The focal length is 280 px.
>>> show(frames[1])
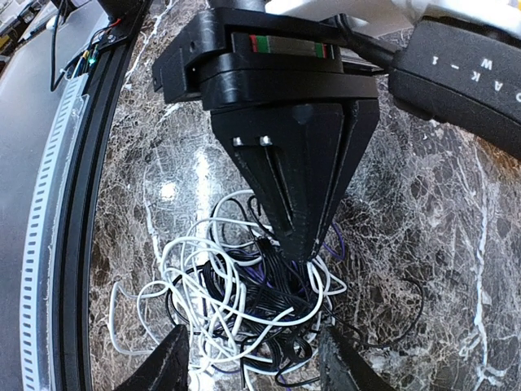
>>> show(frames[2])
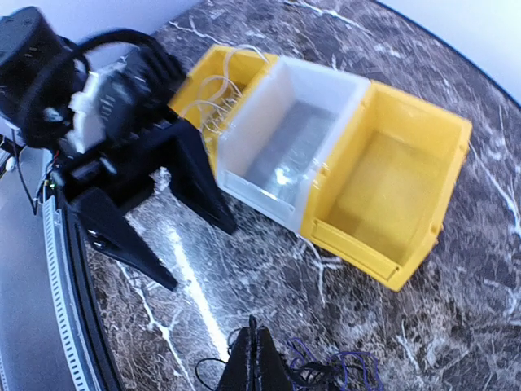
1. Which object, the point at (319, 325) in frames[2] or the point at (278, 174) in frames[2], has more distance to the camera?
point at (278, 174) in frames[2]
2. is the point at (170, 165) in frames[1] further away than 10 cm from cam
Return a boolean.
true
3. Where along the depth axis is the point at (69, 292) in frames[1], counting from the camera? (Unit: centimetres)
22.7
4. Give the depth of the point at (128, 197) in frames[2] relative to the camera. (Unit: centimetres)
19.4
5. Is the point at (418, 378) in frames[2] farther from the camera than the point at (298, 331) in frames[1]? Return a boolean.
true
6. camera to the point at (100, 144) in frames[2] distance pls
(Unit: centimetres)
15.7
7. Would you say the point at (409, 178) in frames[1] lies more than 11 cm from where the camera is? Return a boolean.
true
